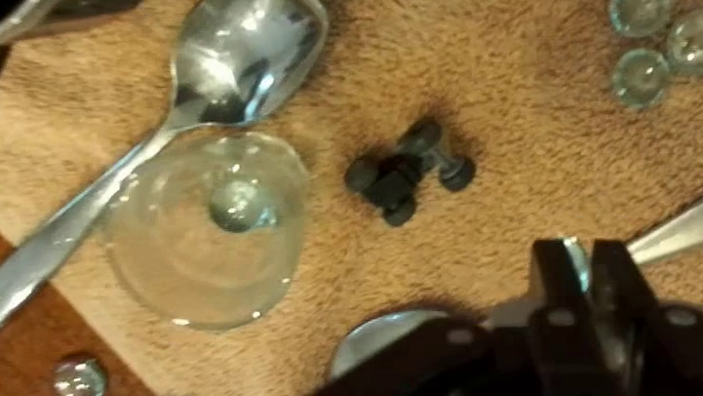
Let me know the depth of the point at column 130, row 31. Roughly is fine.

Roughly 24 cm.

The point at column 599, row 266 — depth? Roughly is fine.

Close to 15 cm.

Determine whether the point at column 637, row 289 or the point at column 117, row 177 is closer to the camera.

Looks like the point at column 637, row 289.

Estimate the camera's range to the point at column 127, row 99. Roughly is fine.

Roughly 25 cm from the viewpoint.

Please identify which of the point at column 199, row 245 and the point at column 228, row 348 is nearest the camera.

That would be the point at column 199, row 245.

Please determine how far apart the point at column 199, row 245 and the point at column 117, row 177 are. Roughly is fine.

The distance is about 4 cm.

